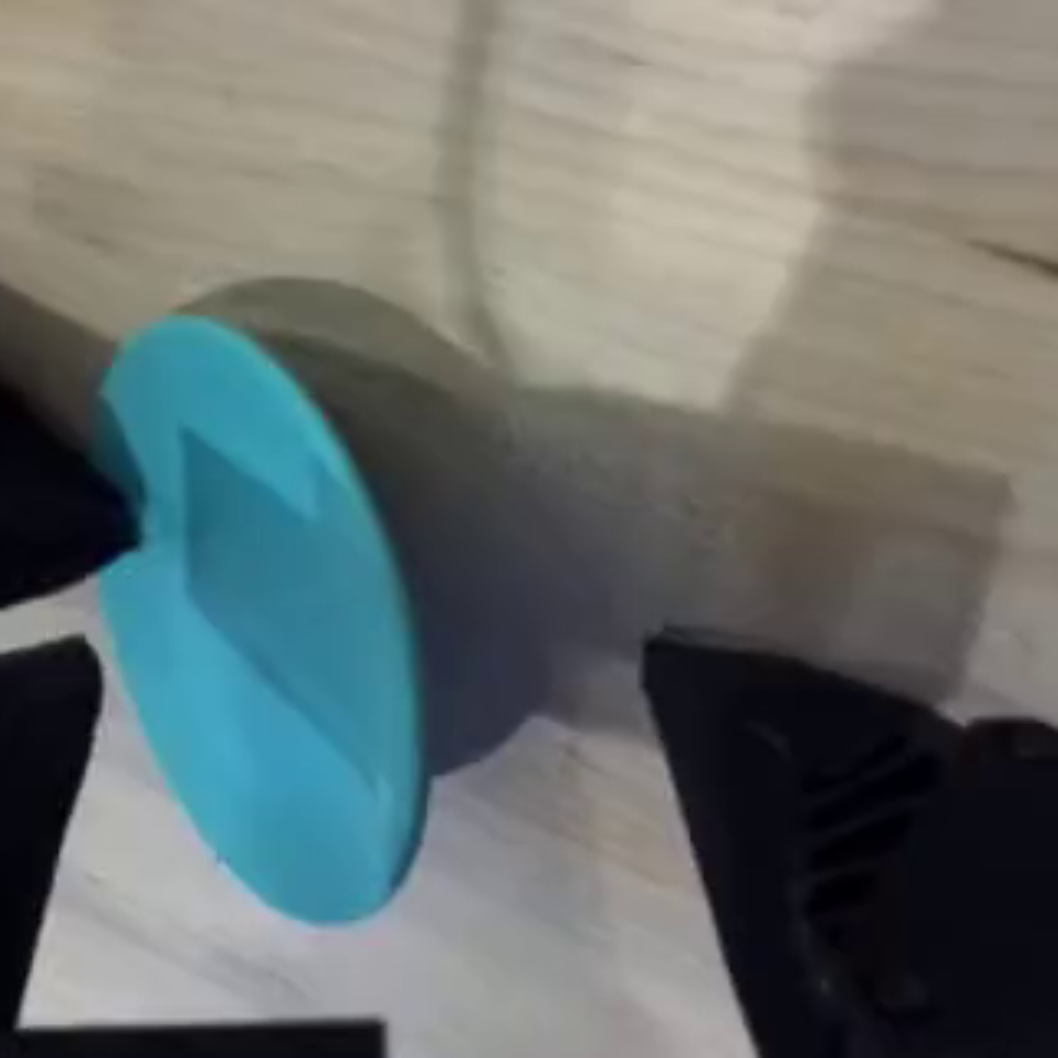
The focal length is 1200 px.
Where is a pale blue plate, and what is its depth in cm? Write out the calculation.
Position in the image: (257, 593)
Endpoints: (160, 322), (357, 914)
Size in the image = sqrt((357 - 160)^2 + (914 - 322)^2) = 624 px
Real size: about 11.1 cm
Distance = focal length * real size / size in the image = 1200 * 11.1 / 624 = 21.3 cm
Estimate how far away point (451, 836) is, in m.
0.266
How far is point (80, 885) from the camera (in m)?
0.344
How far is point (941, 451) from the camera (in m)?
0.179
